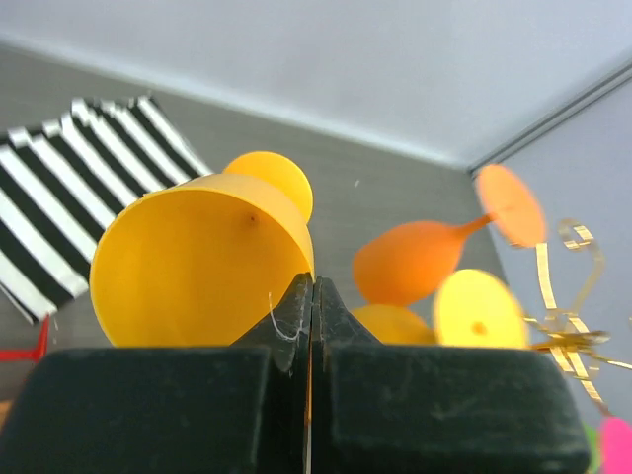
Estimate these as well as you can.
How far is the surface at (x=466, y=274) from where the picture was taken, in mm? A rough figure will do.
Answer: 250 mm.
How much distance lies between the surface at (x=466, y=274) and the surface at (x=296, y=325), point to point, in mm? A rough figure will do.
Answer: 187 mm.
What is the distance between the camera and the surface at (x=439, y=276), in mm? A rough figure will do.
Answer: 362 mm.
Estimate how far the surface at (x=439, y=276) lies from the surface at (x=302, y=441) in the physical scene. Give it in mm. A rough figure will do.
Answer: 315 mm.
